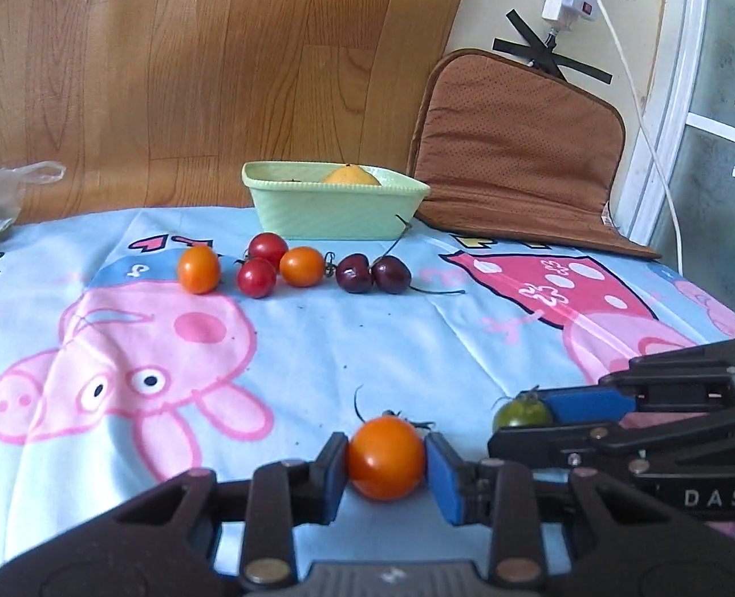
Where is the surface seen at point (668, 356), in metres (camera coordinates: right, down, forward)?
(0.144, 0.024, 0.166)

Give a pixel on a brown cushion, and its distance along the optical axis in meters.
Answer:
[519,147], 0.557 meters

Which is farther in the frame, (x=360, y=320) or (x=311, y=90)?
(x=311, y=90)

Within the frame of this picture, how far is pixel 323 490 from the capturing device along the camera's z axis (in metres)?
0.103

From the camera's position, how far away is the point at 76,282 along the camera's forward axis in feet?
0.844

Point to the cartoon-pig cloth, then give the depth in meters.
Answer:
(325, 346), 0.228 meters

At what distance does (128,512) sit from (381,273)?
0.760ft

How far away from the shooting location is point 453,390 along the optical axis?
0.208 metres

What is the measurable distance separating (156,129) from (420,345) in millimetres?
417

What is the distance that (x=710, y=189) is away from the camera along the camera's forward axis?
51.1 cm

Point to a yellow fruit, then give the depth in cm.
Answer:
(351, 175), 37.8 cm

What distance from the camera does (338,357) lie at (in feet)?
0.724

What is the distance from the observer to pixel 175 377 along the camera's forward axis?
0.619 ft

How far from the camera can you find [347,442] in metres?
0.144

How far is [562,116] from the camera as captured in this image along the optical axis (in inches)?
21.54

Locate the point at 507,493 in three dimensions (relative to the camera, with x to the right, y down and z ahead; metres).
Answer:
(0.030, 0.042, 0.082)

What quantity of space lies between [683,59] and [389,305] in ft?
2.305

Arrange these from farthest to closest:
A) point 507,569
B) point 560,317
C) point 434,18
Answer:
point 434,18
point 560,317
point 507,569

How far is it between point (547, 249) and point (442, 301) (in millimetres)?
221

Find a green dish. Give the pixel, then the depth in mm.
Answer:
(337, 215), 367 mm

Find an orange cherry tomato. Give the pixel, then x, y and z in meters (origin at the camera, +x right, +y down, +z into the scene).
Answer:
(385, 458), at (0.006, 0.054, 0.136)

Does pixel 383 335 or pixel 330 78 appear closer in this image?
pixel 383 335

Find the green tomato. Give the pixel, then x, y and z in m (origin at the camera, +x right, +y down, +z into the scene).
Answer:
(522, 413), at (0.065, 0.047, 0.165)
